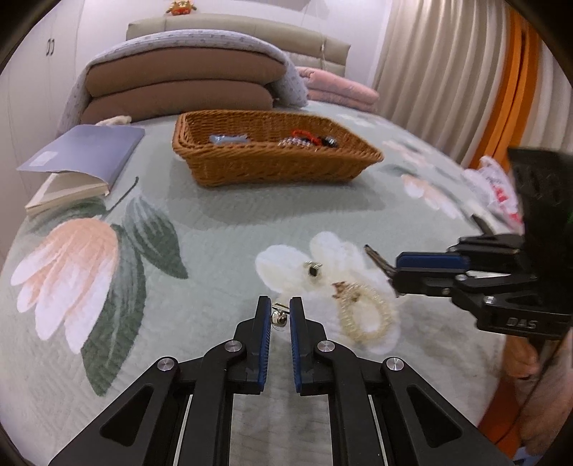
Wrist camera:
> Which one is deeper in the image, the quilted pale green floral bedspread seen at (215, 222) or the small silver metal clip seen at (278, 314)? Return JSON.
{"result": "quilted pale green floral bedspread"}
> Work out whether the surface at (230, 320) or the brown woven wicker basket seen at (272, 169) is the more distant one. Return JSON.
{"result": "brown woven wicker basket seen at (272, 169)"}
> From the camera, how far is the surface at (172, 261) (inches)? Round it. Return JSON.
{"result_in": 7}
